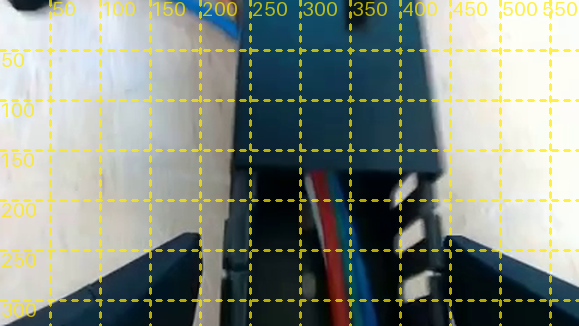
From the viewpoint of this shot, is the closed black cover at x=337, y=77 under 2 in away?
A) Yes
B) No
B) No
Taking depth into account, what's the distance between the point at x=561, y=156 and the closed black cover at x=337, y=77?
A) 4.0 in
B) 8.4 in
A) 4.0 in
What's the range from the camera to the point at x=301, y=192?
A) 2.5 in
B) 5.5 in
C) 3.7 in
B) 5.5 in
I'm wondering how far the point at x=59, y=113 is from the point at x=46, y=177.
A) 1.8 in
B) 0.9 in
B) 0.9 in
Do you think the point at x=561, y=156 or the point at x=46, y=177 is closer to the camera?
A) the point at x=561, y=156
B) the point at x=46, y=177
B) the point at x=46, y=177
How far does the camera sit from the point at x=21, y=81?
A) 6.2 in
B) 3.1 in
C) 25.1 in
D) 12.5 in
A) 6.2 in
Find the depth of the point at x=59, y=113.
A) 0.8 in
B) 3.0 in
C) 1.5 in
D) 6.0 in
D) 6.0 in
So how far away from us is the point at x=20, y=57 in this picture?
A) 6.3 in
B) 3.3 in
A) 6.3 in
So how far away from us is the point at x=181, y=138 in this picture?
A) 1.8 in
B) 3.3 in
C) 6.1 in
C) 6.1 in
